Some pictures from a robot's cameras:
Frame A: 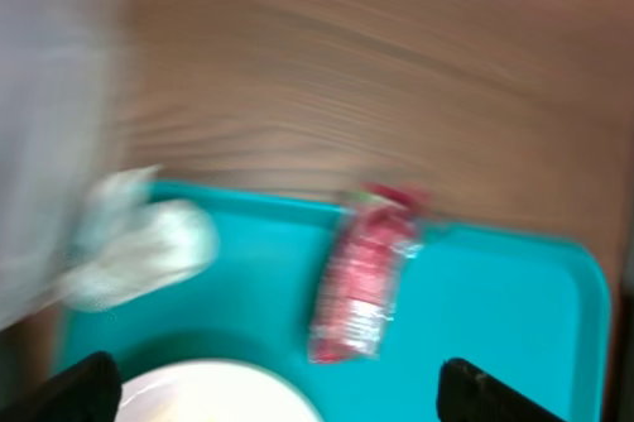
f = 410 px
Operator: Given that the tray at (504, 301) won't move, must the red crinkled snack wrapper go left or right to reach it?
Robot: Right
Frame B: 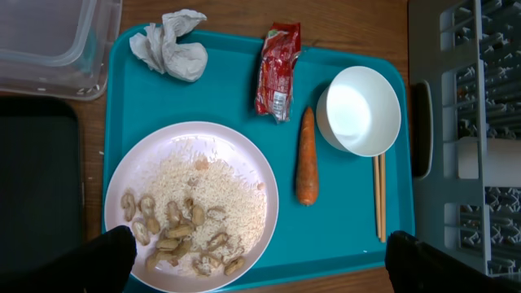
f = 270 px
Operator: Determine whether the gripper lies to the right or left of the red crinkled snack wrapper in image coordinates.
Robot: Left
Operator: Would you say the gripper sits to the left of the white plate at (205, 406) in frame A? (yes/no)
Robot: No
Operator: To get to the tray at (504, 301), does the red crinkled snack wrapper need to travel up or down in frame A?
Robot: Down
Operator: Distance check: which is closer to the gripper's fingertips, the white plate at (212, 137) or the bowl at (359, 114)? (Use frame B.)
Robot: The white plate
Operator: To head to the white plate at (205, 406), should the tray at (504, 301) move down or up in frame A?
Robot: Down
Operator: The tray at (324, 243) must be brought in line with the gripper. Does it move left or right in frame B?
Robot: Left
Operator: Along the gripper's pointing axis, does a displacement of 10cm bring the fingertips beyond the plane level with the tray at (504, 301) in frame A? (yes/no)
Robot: No
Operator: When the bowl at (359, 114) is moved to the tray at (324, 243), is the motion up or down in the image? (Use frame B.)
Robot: Down
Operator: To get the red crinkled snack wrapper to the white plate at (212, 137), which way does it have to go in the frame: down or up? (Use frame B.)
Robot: Down
